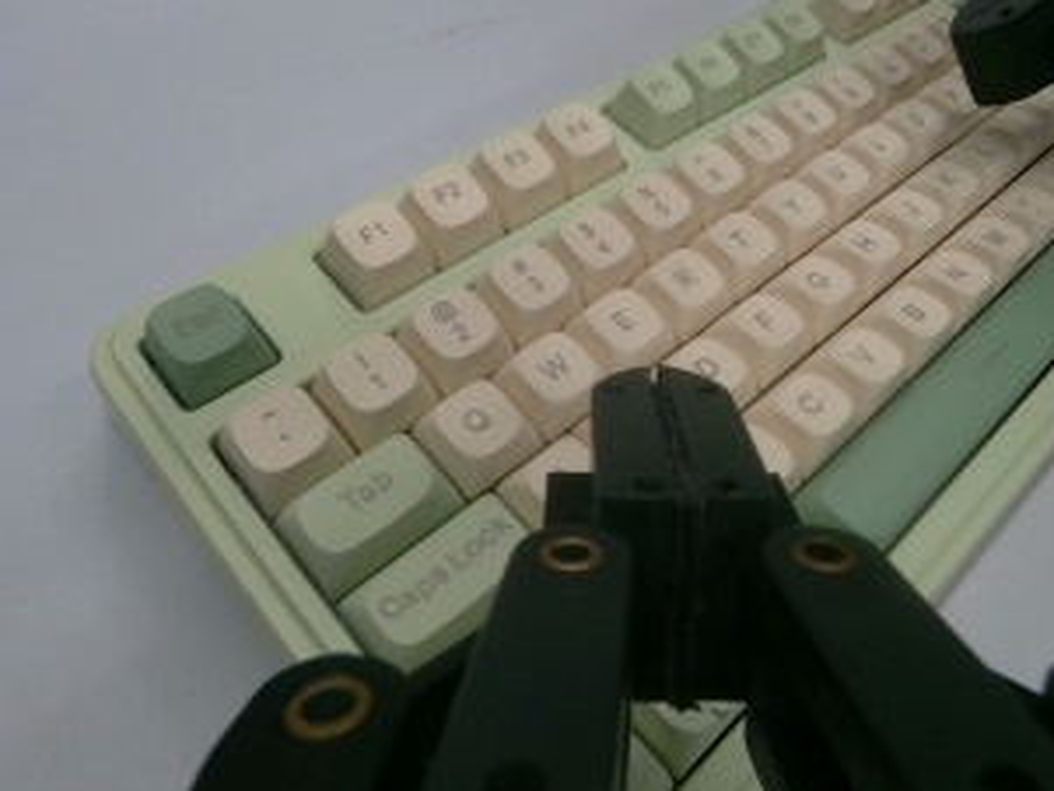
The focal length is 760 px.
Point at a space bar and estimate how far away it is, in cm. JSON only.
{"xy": [880, 481], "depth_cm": 14.2}
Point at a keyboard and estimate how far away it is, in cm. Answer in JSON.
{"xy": [905, 257], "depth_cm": 18.1}
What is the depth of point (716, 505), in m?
0.076
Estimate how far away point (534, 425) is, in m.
0.144
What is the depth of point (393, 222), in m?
0.157
